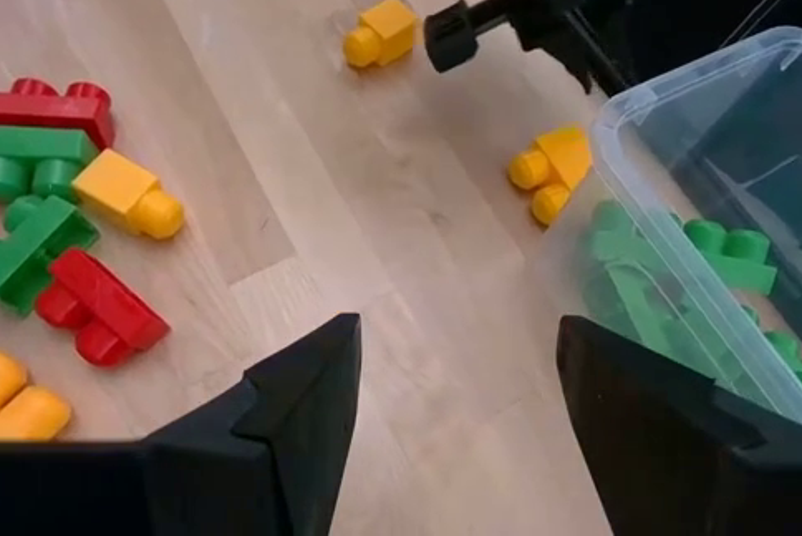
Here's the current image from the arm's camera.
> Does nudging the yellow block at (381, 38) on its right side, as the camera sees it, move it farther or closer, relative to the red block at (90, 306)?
closer
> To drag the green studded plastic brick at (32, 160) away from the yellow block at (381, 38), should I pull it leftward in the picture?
yes
